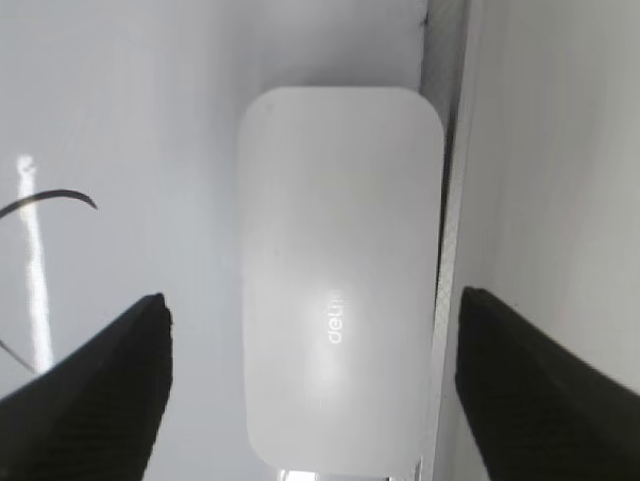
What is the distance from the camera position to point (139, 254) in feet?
0.68

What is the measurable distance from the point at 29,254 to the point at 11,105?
0.06 meters

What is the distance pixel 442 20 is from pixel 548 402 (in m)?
0.13

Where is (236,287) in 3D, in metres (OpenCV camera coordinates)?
(-0.033, 0.019, 0.206)

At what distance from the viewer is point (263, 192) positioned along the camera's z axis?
17.5 cm

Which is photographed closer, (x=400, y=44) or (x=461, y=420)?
(x=400, y=44)

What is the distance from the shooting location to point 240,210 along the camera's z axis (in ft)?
0.60

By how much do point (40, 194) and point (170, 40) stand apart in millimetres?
79

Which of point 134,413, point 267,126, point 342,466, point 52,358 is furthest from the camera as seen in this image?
point 52,358

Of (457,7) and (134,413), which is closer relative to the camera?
(134,413)

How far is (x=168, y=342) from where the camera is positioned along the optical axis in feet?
0.39

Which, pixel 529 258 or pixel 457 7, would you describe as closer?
pixel 457 7

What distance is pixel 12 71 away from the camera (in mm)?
189

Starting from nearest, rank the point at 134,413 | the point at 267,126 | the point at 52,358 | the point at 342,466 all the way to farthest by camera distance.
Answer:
the point at 134,413 < the point at 267,126 < the point at 342,466 < the point at 52,358

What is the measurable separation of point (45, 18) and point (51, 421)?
0.16 meters

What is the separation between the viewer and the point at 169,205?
0.20 metres

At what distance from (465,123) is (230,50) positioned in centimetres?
8.7

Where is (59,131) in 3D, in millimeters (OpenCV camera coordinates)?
(-97, -41, 194)

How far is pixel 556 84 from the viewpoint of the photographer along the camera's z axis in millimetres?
181

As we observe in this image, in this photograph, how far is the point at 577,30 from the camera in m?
0.17

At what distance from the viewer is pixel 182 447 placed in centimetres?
23.0

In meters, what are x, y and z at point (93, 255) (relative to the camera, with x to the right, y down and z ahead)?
(-0.090, 0.006, 0.208)

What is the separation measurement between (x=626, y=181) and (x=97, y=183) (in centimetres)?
19.5
